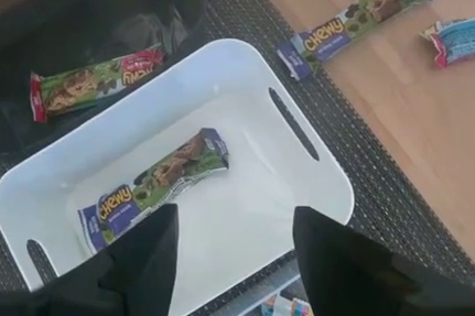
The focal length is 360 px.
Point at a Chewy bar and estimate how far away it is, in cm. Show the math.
Position in the image: (123, 206)
Edges: (84, 232), (224, 143)
Size in the image = √((224 − 84)² + (232 − 143)²) = 166 px
Actual size ≈ 13.3 cm
Depth = focal length × actual size ÷ size in the image = 360 × 13.3 ÷ 166 = 28.8 cm
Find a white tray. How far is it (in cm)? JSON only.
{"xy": [209, 94], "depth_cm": 28.4}
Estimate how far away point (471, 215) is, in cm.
27.3
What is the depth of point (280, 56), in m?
0.300
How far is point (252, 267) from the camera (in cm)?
27.6
